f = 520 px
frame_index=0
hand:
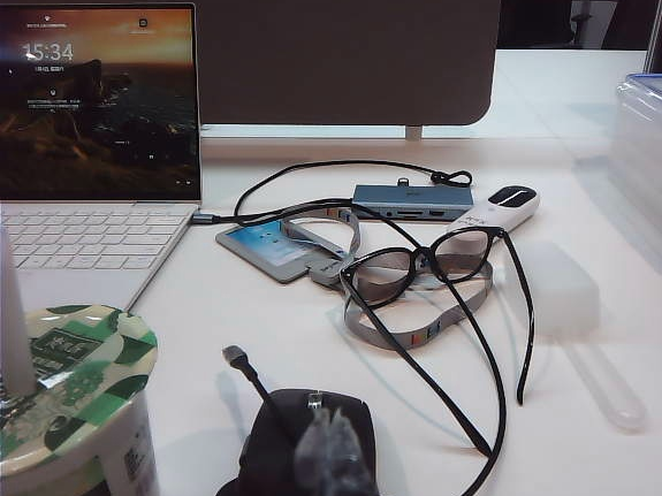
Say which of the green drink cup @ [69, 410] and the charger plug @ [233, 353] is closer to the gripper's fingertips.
green drink cup
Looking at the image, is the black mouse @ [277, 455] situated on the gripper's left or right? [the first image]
left
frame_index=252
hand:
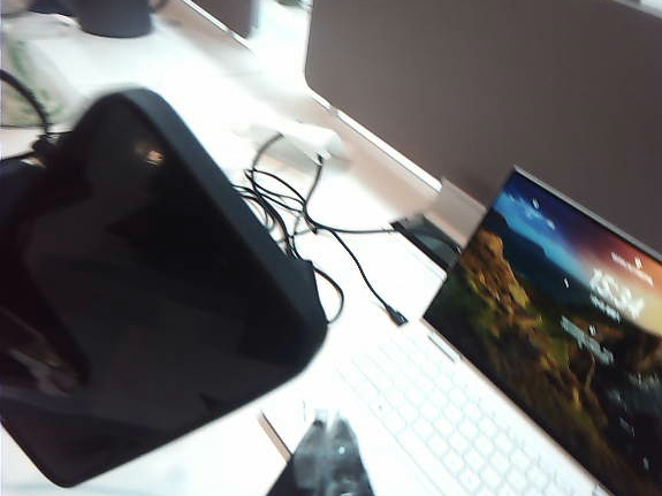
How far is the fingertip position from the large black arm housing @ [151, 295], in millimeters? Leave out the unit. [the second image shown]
68
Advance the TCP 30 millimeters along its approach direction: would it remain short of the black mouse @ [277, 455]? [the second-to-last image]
Yes.
